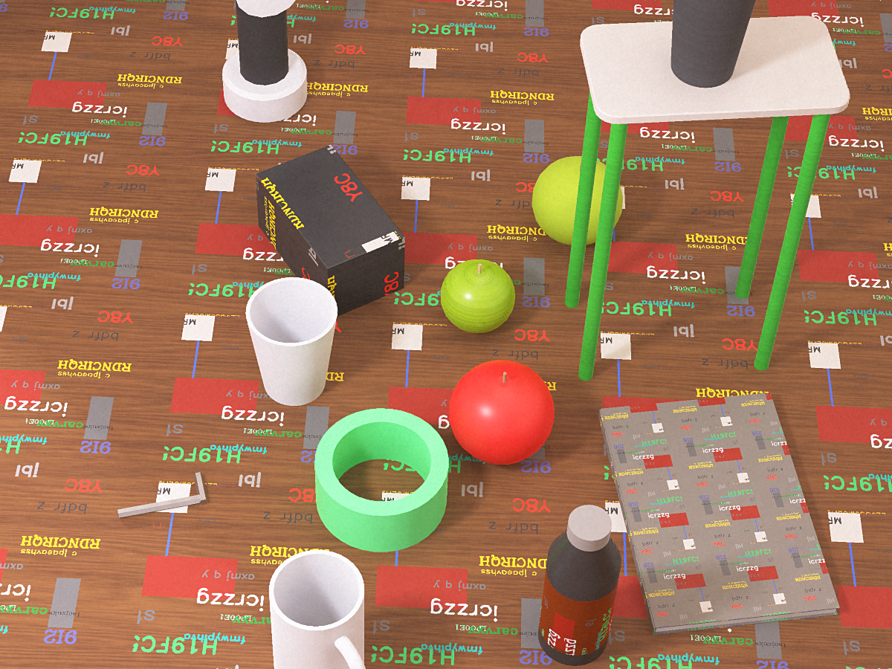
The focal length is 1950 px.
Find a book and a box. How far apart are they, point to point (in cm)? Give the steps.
Book: pixel (715, 514), depth ≈ 151.3 cm
Box: pixel (331, 228), depth ≈ 162.2 cm
Difference in the image plane ≈ 38.1 cm
Depth difference = 162.2 − 151.3 = 10.9 cm
Distance = √(difference in the image plane² + depth difference²) = √(38.1² + 10.9²) = 39.6 cm
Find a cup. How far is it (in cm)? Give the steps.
Pixel: (292, 322)
Edge pixels: (283, 278), (313, 399)
Size in the image = √((313 − 283)² + (399 − 278)²) = 125 px
Real size ≈ 10.2 cm
Depth = focal length × real size / size in the image = 1950 × 10.2 / 125 = 159.1 cm
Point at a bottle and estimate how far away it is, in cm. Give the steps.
Pixel: (580, 589)
Edge pixels: (544, 580), (616, 590)
Size in the image = √((616 − 544)² + (590 − 580)²) = 73 px
Real size ≈ 5.1 cm
Depth = focal length × real size / size in the image = 1950 × 5.1 / 73 = 136.2 cm
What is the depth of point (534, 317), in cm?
165.3
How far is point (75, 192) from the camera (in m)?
1.731
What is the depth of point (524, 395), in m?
1.503
